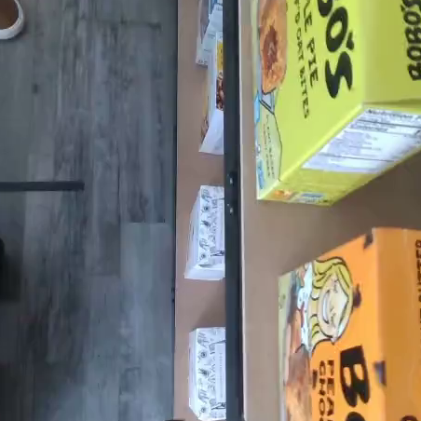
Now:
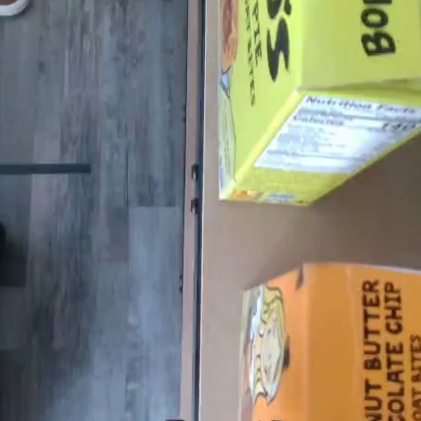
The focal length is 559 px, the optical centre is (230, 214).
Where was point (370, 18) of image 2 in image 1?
[413, 53]
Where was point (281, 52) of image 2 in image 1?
[343, 76]
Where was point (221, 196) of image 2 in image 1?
[258, 197]
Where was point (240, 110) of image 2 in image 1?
[289, 122]
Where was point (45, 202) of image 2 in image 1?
[39, 218]
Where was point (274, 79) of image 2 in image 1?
[334, 97]
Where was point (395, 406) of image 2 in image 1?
out of view
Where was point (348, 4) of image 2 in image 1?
[397, 43]
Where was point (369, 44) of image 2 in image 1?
[413, 71]
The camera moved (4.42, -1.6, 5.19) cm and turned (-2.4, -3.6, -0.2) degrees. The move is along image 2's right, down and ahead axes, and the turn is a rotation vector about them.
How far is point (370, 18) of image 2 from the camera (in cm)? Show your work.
In image 1: (413, 53)
Lens distortion: small
Corrected for the turn = (413, 53) rotated by (2.4, 3.6, 0.2) degrees = (456, 24)
Disparity in x = 456 - 370 = 86 px
Pixels from centre = 456 - 230 = 226 px
Depth = (focal length · move right - pixels from centre · move ahead) / disparity = (559 · 4.42 - 226 · 5.19) / 86 = (2470.78 - 1172.94) / 86 = 1297.84 / 86 = 15.1 cm
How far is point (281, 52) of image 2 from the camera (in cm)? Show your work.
In image 1: (343, 76)
Lens distortion: small
Corrected for the turn = (343, 76) rotated by (2.4, 3.6, 0.2) degrees = (382, 49)
Disparity in x = 382 - 281 = 101 px
Pixels from centre = 382 - 230 = 152 px
Depth = (focal length · move right - pixels from centre · move ahead) / disparity = (559 · 4.42 - 152 · 5.19) / 101 = (2470.78 - 788.88) / 101 = 1681.9 / 101 = 16.7 cm
